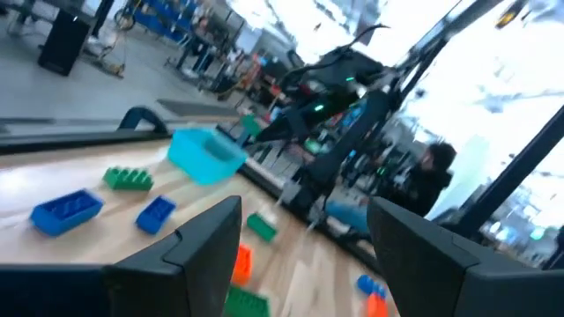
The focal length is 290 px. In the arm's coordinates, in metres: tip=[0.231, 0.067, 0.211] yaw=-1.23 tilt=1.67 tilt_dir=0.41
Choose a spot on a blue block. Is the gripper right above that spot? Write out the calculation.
Blue block: at (69, 210)
Where the gripper would land: below the image
Offset right in the image ≈ -0.164 m
Offset up in the image ≈ 0.192 m
Image right, in the arm's axes = (cos(yaw), sin(yaw)) = (cos(-1.23), sin(-1.23)) = (0.334, -0.942)
Image up, in the arm's axes = (-sin(yaw), cos(yaw)) = (0.942, 0.334)
Move = offset right × image right + offset up × image up = -0.164 × (0.334, -0.942) + 0.192 × (0.942, 0.334) = (0.126, 0.219) m
Goal = tip + move = (0.231, 0.067) + (0.126, 0.219) = (0.357, 0.286) m
Distance to move = √(0.126² + 0.219²) = 0.253 m
Lined up (within 0.02 m)? 0.253 ≥ 0.02, so no
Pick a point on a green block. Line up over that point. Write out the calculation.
Green block: at (122, 179)
Where the gripper would land: below the image
Offset right in the image ≈ -0.169 m
Offset up in the image ≈ 0.307 m
Image right, in the arm's axes = (cos(yaw), sin(yaw)) = (cos(-1.23), sin(-1.23)) = (0.334, -0.942)
Image up, in the arm's axes = (-sin(yaw), cos(yaw)) = (0.942, 0.334)
Move = offset right × image right + offset up × image up = -0.169 × (0.334, -0.942) + 0.307 × (0.942, 0.334) = (0.233, 0.262) m
Goal = tip + move = (0.231, 0.067) + (0.233, 0.262) = (0.464, 0.329) m
Distance to move = √(0.233² + 0.262²) = 0.351 m
Lined up to begin with (within 0.02 m)? 0.351 ≥ 0.02, so no
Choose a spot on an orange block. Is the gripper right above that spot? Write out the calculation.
Orange block: at (243, 262)
Where the gripper would land: below the image
Offset right in the image ≈ 0.051 m
Offset up in the image ≈ 0.275 m
Image right, in the arm's axes = (cos(yaw), sin(yaw)) = (cos(-1.23), sin(-1.23)) = (0.334, -0.942)
Image up, in the arm's axes = (-sin(yaw), cos(yaw)) = (0.942, 0.334)
Move = offset right × image right + offset up × image up = 0.051 × (0.334, -0.942) + 0.275 × (0.942, 0.334) = (0.276, 0.044) m
Goal = tip + move = (0.231, 0.067) + (0.276, 0.044) = (0.507, 0.111) m
Distance to move = √(0.276² + 0.044²) = 0.279 m
Lined up (within 0.02 m)? 0.279 ≥ 0.02, so no
